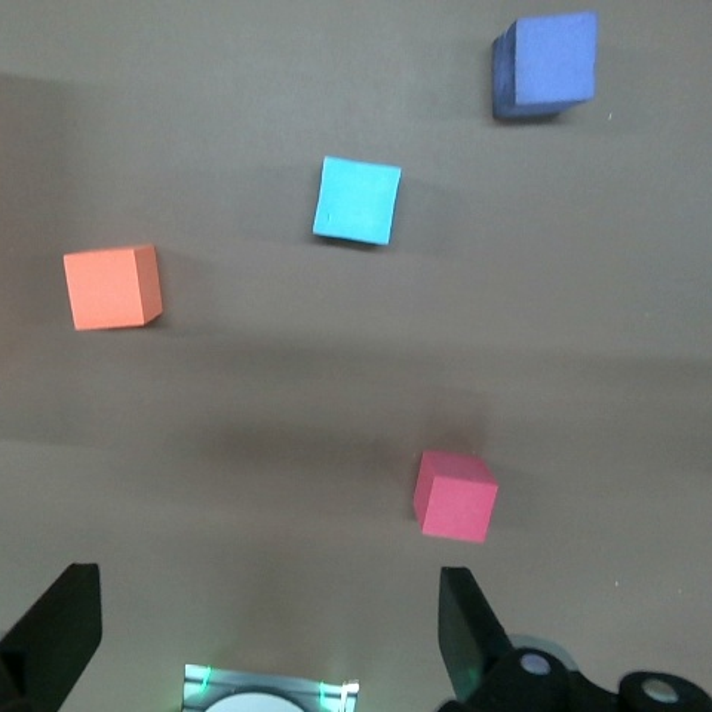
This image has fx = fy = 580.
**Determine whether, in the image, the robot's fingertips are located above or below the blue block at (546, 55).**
below

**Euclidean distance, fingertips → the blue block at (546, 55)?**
17 inches

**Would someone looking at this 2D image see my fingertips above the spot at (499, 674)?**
yes

